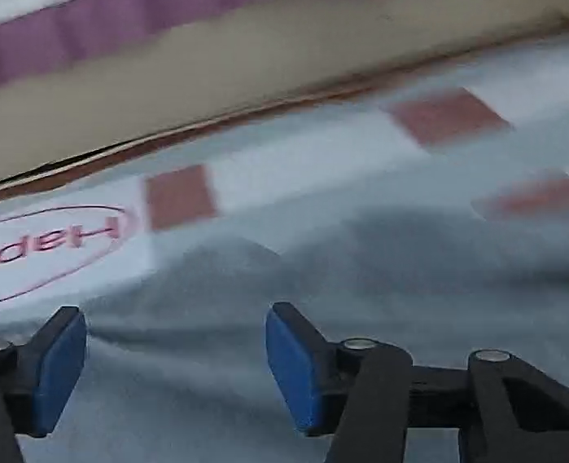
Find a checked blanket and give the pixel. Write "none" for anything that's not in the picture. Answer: column 469, row 139
